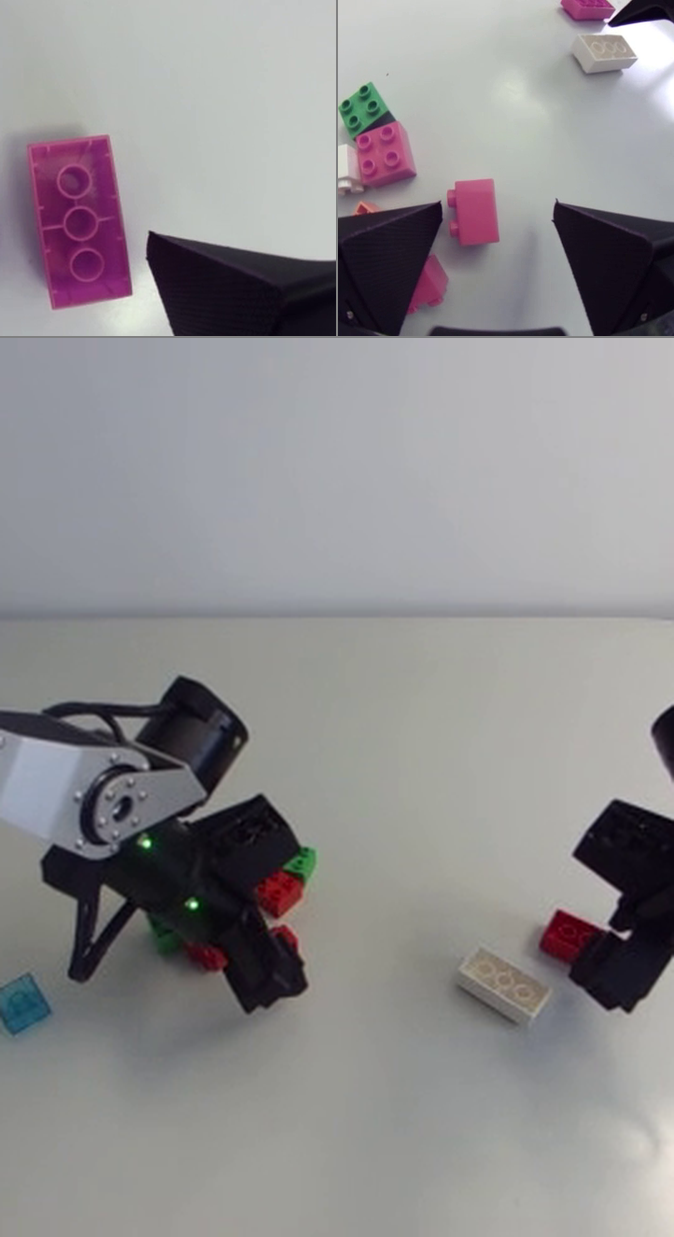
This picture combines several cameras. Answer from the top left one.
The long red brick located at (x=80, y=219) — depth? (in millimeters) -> around 105 mm
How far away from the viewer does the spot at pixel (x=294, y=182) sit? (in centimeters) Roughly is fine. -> around 18 cm
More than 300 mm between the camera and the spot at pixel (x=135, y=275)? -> nope
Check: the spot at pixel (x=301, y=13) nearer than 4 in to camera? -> nope
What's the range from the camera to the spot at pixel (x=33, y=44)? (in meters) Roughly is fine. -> around 0.13 m
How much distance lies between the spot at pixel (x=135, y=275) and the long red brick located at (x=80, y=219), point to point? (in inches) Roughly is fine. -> around 2 in
